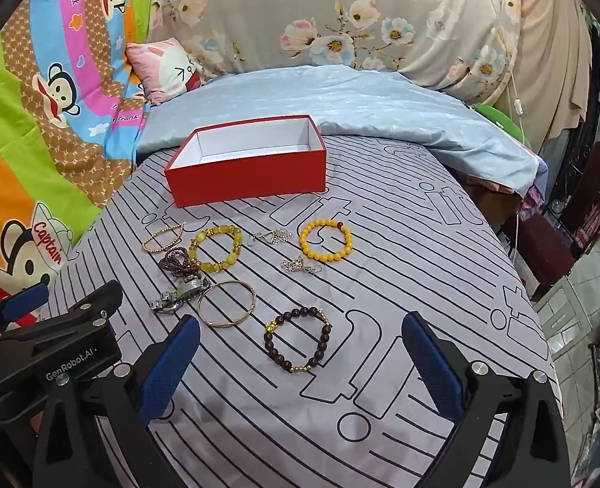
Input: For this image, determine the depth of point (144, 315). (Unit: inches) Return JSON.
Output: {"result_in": 8.8}
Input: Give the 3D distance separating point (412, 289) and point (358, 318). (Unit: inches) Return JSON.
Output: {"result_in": 2.7}
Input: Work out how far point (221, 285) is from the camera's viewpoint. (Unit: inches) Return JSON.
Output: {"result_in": 9.9}
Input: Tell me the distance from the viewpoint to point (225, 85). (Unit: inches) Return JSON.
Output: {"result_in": 35.8}
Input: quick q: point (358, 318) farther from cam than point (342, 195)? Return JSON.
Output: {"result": false}
